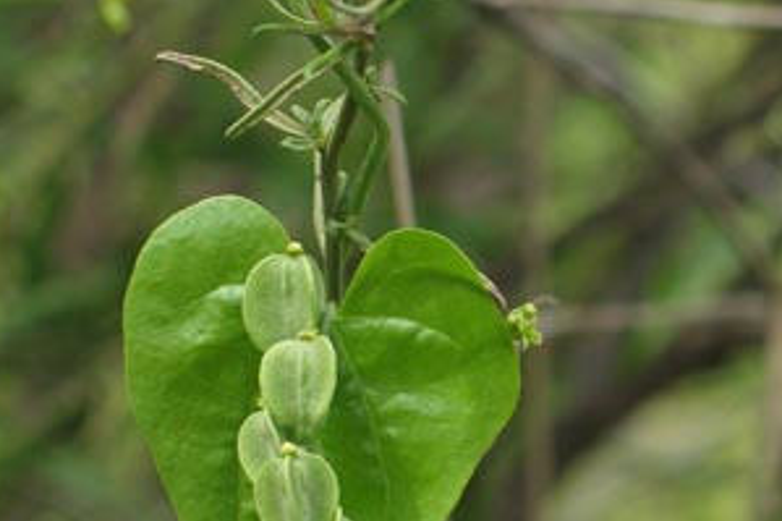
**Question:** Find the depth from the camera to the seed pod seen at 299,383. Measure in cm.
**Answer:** 37.8 cm

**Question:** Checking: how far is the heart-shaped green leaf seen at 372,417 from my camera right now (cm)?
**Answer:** 40.1 cm

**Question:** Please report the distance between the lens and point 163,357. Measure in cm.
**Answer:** 39.4 cm

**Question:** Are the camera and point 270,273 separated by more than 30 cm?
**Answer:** yes

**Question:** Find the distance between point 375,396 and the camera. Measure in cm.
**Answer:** 40.1 cm

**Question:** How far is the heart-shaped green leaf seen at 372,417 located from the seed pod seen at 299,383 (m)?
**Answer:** 0.025 m

